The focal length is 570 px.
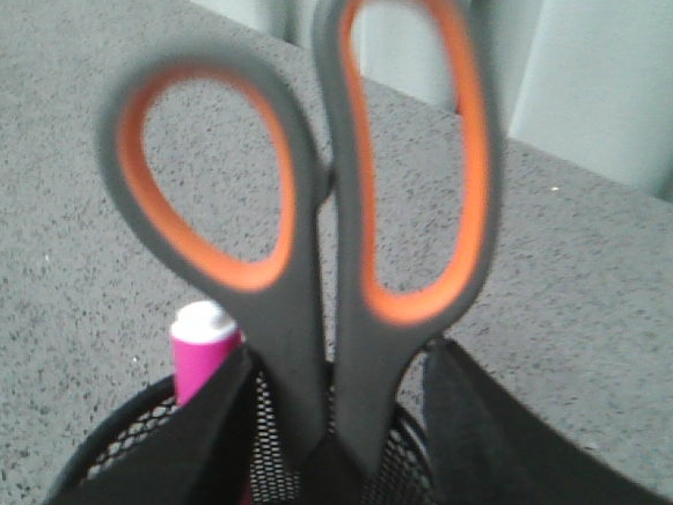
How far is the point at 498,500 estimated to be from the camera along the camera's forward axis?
0.071 m

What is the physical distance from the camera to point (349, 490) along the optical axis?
0.129 m

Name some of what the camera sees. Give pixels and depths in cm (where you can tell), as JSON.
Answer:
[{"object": "bin", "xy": [134, 440]}, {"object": "scissors", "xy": [353, 232], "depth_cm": 10.3}]

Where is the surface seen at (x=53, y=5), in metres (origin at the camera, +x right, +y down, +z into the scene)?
(-0.224, -0.196, 0.450)

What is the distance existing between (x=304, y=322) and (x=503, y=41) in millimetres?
296

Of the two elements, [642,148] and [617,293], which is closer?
[617,293]

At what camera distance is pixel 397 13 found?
0.352 meters

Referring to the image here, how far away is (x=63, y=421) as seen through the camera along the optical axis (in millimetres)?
232

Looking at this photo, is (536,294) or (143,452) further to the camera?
(536,294)

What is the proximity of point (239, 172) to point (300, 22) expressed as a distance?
0.559ft

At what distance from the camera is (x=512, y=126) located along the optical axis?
1.173ft

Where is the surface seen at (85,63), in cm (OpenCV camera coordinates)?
(-17.6, -13.3, 39.9)

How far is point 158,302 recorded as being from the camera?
27.0 centimetres

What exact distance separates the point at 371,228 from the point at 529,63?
0.857 feet

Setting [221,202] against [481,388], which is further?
[221,202]

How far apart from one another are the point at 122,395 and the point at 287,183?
18.0 cm

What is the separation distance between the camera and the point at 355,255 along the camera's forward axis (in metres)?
0.103

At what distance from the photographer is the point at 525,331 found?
267 mm
